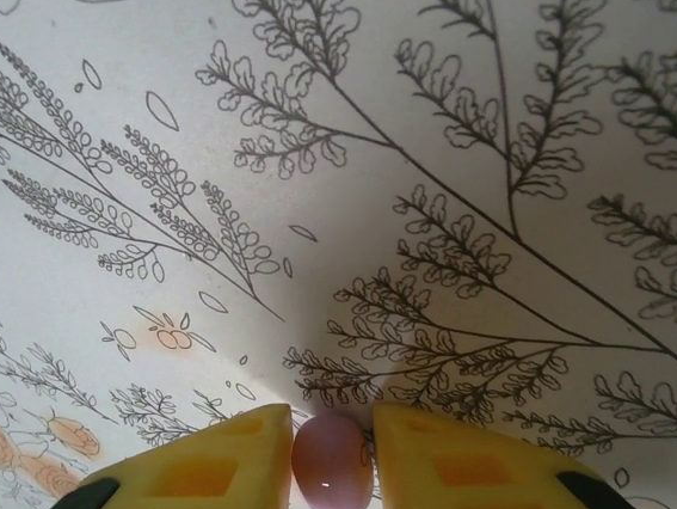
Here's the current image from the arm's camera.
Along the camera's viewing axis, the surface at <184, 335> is 9.9 cm out.
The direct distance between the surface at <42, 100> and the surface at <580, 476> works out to 10.2 cm.
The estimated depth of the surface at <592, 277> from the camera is 6.5 cm.
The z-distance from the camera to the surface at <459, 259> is 7.0 cm.
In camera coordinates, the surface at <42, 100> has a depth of 7.9 cm.
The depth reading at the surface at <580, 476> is 6.3 cm.
